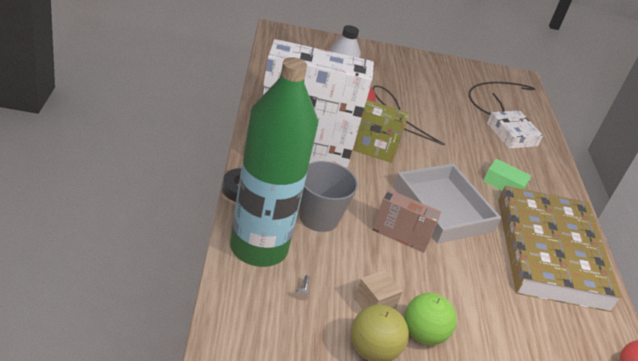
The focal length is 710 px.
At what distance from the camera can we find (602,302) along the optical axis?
1.074m

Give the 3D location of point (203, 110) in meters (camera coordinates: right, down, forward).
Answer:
(-0.448, -0.270, 2.748)

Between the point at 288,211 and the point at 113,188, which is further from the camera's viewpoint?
the point at 113,188

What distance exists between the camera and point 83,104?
263.4cm

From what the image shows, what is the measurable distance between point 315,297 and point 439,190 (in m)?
0.353

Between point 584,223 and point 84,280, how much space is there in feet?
4.566

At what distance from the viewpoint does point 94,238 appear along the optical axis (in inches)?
83.94

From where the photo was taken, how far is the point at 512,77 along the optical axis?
161.7cm

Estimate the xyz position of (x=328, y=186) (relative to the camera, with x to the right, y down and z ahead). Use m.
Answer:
(0.015, 0.009, 1.122)

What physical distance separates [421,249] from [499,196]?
0.775 ft

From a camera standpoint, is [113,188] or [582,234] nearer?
[582,234]

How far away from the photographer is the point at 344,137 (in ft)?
3.751

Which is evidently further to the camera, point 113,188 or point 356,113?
point 113,188

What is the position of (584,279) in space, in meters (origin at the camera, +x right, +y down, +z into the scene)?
(0.404, 0.150, 1.076)

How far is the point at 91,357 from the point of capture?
1815 millimetres

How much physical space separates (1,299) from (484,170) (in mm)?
1342

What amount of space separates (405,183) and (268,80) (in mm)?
288

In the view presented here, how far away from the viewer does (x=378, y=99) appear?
1.428 meters

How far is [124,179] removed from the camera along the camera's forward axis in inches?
92.86

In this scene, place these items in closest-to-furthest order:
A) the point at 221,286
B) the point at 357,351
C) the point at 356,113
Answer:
the point at 357,351
the point at 221,286
the point at 356,113

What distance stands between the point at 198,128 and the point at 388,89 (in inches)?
52.25

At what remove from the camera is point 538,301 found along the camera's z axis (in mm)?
1069

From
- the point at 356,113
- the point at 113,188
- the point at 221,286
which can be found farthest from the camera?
the point at 113,188
